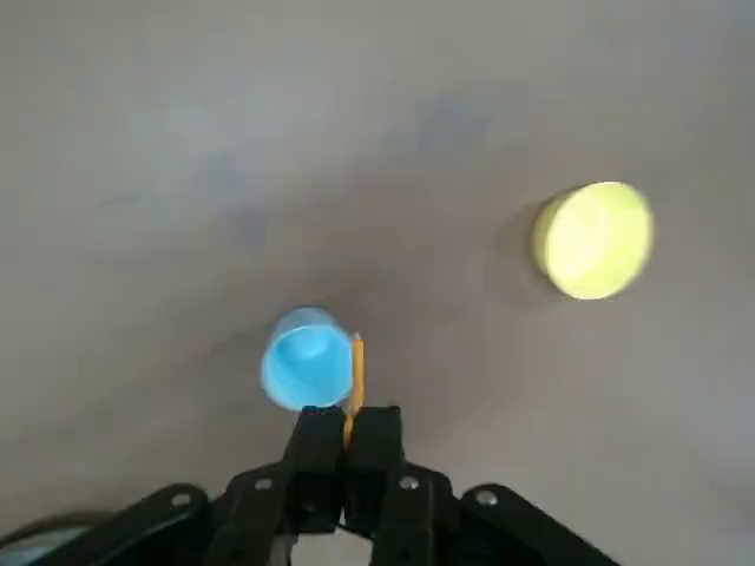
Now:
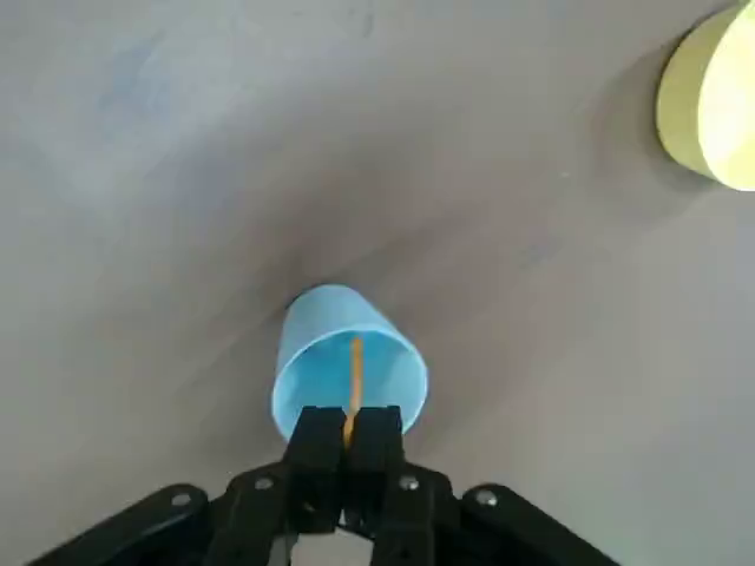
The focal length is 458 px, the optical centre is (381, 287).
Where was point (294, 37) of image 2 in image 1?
[317, 164]
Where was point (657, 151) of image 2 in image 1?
[532, 267]
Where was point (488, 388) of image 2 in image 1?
[402, 405]
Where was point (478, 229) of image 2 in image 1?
[409, 294]
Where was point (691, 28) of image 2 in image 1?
[555, 199]
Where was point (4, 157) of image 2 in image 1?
[139, 200]
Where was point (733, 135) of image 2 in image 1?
[580, 266]
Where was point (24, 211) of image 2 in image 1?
[139, 231]
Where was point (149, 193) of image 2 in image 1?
[213, 234]
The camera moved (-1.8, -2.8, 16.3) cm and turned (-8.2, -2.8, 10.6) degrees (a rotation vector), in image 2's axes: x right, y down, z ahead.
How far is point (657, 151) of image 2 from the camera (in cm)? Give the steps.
Same point in image 1: (532, 267)
Lens distortion: small
Corrected for the turn = (532, 267) rotated by (8.2, 2.8, -10.6) degrees = (548, 169)
Shift in x = 548 - 657 = -109 px
Pixels from centre = 548 - 381 = 167 px
Depth = (focal length * move right - pixels from centre * move ahead) / shift = (458 * (-1.8) - 167 * 16.3) / (-109) = (-824.4 - 2722.1) / (-109) = -3546.5 / (-109) = 32.5 cm
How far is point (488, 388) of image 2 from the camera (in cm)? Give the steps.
Same point in image 1: (402, 405)
Lens distortion: small
Corrected for the turn = (402, 405) rotated by (8.2, 2.8, -10.6) degrees = (439, 330)
Shift in y = 330 - 388 = -58 px
Pixels from centre = 330 - 287 = 43 px
Depth = (focal length * move down - pixels from centre * move ahead) / shift = (458 * (-2.8) - 43 * 16.3) / (-58) = (-1282.4 - 700.9) / (-58) = -1983.3 / (-58) = 34.2 cm
